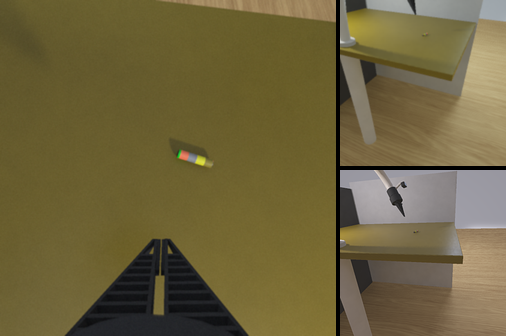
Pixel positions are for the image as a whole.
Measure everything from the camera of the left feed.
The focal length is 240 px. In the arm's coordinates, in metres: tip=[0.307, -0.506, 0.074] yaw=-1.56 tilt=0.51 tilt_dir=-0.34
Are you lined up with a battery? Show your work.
Battery: at (194, 158)
Spot straight below the gripper: (147, 238)
Gap right in the picture ≈ 0.054 m
Gap up in the picture ≈ 0.090 m
Picture right, in the arm's axes = (cos(yaw), sin(yaw)) = (cos(-1.56), sin(-1.56)) = (0.011, -1.000)
Picture up, in the arm's axes = (-sin(yaw), cos(yaw)) = (1.000, 0.011)
Move = gap right · picture right + gap up · picture up = 0.054 · (0.011, -1.000) + 0.090 · (1.000, 0.011) = (0.091, -0.053) m
Goal = tip + move = (0.307, -0.506) + (0.091, -0.053) = (0.398, -0.559) m
Length of the move = √(0.091² + (-0.053)²) = 0.105 m
Lined up (within 0.02 m)? 0.105 ≥ 0.02, so no
